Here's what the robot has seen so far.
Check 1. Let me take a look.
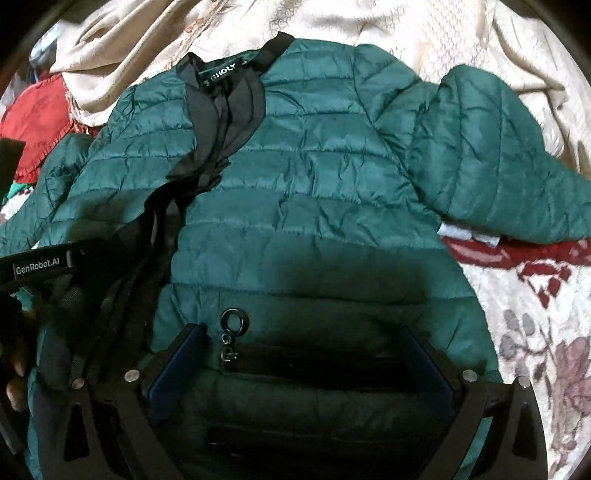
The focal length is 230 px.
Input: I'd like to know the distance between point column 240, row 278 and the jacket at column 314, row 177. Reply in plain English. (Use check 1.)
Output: The direct distance between point column 240, row 278 and the jacket at column 314, row 177 works out to 11.0cm.
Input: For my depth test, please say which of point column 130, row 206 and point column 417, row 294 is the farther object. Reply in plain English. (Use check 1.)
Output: Comparing how far point column 130, row 206 and point column 417, row 294 are from the camera, the farther is point column 130, row 206.
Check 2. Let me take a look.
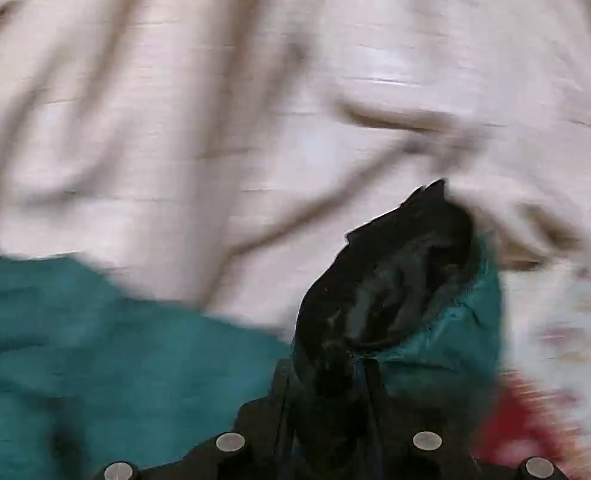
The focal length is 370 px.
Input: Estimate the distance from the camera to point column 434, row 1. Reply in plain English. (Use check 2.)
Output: Point column 434, row 1 appears at a camera distance of 30.7cm.
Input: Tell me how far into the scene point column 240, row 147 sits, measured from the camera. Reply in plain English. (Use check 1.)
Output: The image puts point column 240, row 147 at a depth of 19.4cm.
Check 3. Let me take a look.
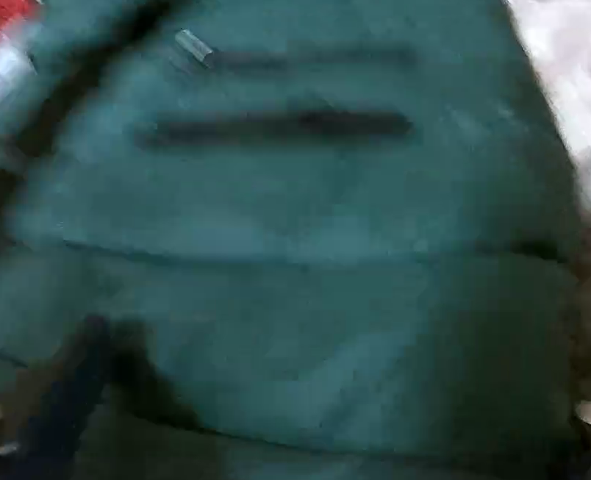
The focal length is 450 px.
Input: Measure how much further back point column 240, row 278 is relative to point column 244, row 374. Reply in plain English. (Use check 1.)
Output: The range offset of point column 240, row 278 beyond point column 244, row 374 is 2.8cm.
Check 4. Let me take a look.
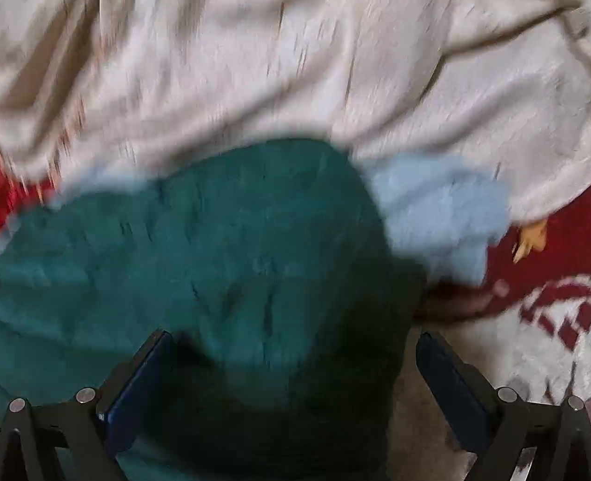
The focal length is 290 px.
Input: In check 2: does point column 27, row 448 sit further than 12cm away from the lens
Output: yes
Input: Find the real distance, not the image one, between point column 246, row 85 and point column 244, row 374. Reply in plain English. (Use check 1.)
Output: A straight line from point column 246, row 85 to point column 244, row 374 would be 27.2cm long.
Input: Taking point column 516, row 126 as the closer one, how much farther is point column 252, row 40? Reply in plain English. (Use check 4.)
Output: The offset in depth of point column 252, row 40 relative to point column 516, row 126 is 4.9cm.
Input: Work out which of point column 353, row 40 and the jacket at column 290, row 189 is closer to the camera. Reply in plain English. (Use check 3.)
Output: Measured from the camera, the closer of point column 353, row 40 and the jacket at column 290, row 189 is the jacket at column 290, row 189.
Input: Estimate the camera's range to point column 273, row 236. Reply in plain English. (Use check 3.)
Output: Point column 273, row 236 has a depth from the camera of 11.8cm.
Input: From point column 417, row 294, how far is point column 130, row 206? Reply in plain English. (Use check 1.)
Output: Measured in 3D, the distance from point column 417, row 294 to point column 130, row 206 is 23.4cm.
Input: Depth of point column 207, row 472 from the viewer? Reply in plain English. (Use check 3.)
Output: Point column 207, row 472 is at a depth of 8.9cm.
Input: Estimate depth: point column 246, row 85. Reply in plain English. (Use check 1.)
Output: Looking through the camera, point column 246, row 85 is about 19.7cm away.
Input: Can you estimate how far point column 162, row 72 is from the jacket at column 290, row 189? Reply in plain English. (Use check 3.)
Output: The Euclidean distance from the jacket at column 290, row 189 to point column 162, row 72 measures 11.9cm.
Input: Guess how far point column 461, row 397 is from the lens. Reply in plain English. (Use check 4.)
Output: The camera is separated from point column 461, row 397 by 6.9cm.
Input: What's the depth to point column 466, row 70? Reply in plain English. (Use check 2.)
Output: Measured from the camera, point column 466, row 70 is 30.7cm away.
